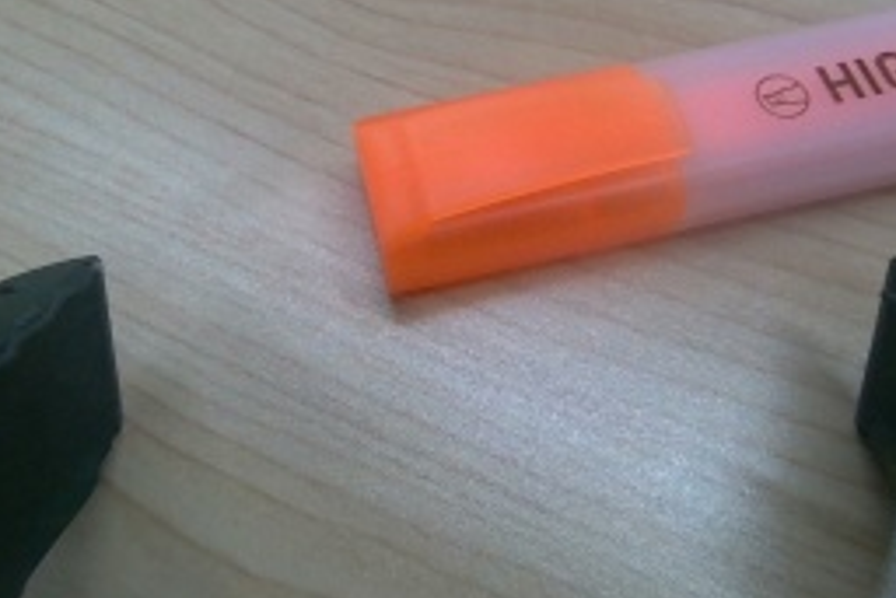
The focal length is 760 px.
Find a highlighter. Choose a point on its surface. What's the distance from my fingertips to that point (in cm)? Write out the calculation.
Where the fingertips would meet: pixel (478, 285), depth: about 11.2 cm
Highlighter: pixel (551, 169), depth: about 9.6 cm
Forward = object depth - fingertip depth = 9.6 - 11.2 = -1.6 cm
Right of the fingertips: about 0.8 cm
Down from the fingertips: about -1.5 cm
Straight-line distance = sqrt(forward^2 + right^2 + down^2) = sqrt((-1.6)^2 + 0.8^2 + (-1.5)^2) = 2.3 cm
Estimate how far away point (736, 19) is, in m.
0.125
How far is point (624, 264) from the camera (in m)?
0.105
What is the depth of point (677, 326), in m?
0.101
